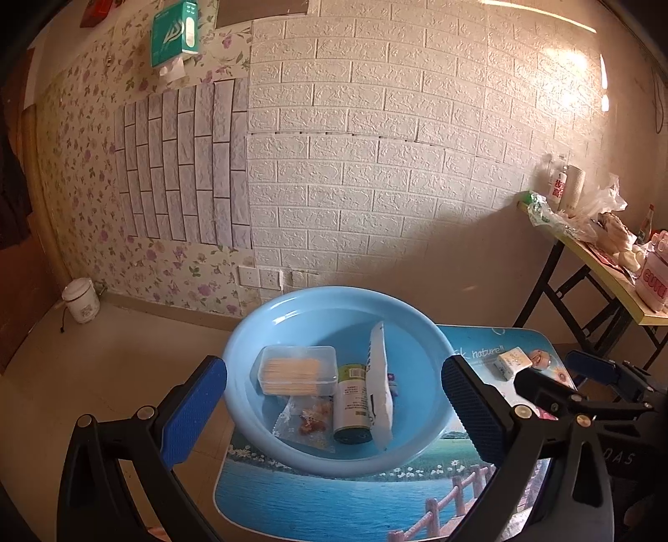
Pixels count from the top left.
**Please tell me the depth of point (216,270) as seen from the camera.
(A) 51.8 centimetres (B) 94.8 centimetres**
B

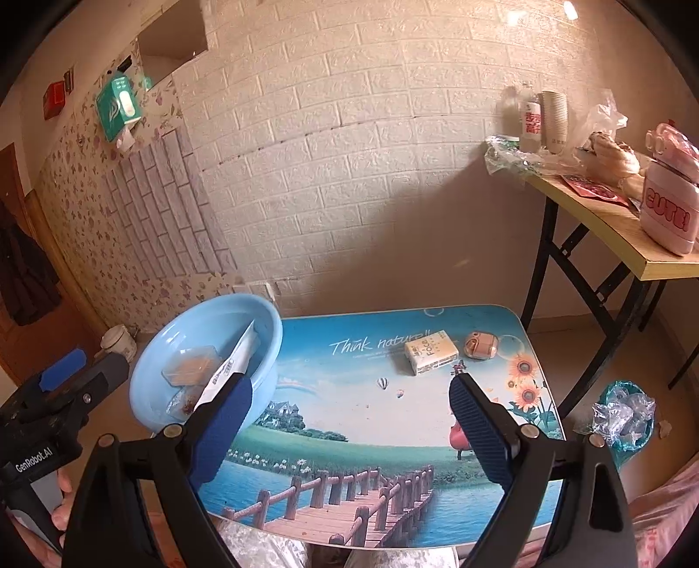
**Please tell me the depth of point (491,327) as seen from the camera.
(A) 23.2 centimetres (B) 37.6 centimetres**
B

